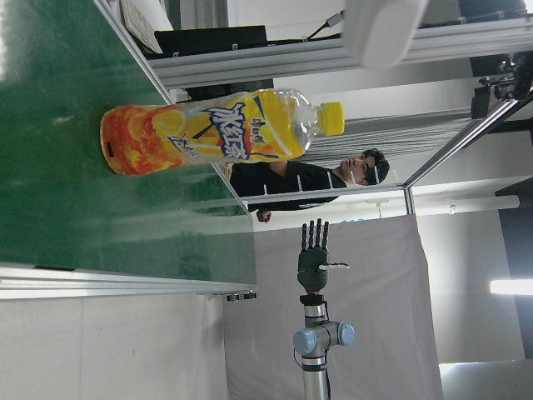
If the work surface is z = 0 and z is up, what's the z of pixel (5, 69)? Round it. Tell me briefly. It's 0 centimeters up.
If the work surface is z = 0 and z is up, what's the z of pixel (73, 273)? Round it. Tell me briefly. It's 0 centimeters up.
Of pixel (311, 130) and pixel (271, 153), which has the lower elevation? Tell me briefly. Pixel (271, 153) is lower.
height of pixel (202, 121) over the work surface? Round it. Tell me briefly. It's 9 centimeters up.
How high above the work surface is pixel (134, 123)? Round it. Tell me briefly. It's 3 centimeters up.
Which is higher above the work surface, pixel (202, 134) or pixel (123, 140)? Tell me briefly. Pixel (202, 134) is higher.
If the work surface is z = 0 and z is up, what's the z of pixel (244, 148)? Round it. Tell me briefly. Its height is 13 centimeters.
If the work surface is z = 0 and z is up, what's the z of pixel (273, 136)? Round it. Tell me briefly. Its height is 16 centimeters.
